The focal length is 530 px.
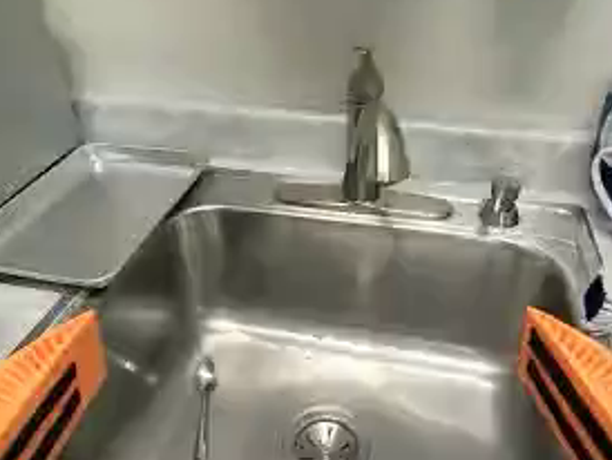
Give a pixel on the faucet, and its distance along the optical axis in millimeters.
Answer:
[369, 139], 532 millimeters

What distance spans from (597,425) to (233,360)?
718 mm

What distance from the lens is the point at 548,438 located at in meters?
0.604

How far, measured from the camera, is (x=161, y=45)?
823 mm

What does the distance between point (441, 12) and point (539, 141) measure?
23.2 cm

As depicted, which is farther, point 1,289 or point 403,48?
point 403,48

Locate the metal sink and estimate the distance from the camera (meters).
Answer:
[465,318], 0.771 meters

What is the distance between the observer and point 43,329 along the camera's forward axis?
59.3 centimetres

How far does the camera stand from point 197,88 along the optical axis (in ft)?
2.801

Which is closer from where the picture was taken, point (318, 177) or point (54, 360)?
point (54, 360)

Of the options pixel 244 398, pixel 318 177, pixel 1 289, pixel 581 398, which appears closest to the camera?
pixel 581 398

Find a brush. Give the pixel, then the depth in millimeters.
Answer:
[610, 300], 540 millimeters

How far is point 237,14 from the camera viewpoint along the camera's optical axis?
768 mm

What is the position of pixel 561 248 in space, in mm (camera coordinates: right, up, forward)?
(331, -24, 690)

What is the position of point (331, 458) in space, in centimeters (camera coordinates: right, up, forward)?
(3.3, -29.4, 70.1)

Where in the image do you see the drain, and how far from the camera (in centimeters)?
(329, 445), 71.6 centimeters

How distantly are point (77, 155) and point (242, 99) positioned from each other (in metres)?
0.289

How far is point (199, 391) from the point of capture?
775mm

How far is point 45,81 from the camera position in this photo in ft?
2.582

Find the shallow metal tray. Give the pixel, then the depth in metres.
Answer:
[83,217], 0.763 metres

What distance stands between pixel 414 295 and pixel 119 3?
626 mm

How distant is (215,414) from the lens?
29.55 inches

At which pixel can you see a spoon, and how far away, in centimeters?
(206, 414), 74.8 centimeters
